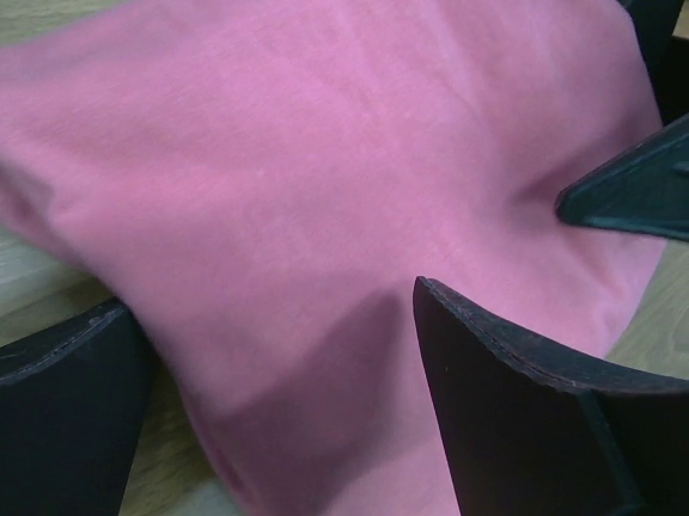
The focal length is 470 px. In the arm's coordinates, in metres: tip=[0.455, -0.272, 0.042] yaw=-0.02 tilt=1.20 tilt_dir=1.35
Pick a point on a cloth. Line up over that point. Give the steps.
Cloth: at (310, 127)
Going straight down, the gripper lands at: (291, 286)
Gap right in the picture ≈ 0.007 m
Gap up in the picture ≈ 0.057 m
Picture right, in the arm's axes = (cos(yaw), sin(yaw)) = (cos(-0.02), sin(-0.02)) = (1.000, -0.020)
Picture up, in the arm's axes = (-sin(yaw), cos(yaw)) = (0.020, 1.000)
Move = gap right × picture right + gap up × picture up = 0.007 × (1.000, -0.020) + 0.057 × (0.020, 1.000) = (0.008, 0.057) m
Goal = tip + move = (0.455, -0.272) + (0.008, 0.057) = (0.463, -0.215) m
Distance to move = √(0.008² + 0.057²) = 0.058 m
Lined up to begin with (within 0.02 m)? 0.058 ≥ 0.02, so no
